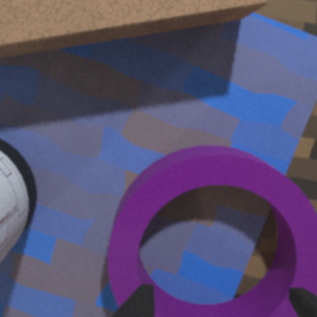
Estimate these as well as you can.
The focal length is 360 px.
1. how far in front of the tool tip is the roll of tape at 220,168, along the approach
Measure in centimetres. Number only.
3.5
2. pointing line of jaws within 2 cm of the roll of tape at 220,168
Nope.
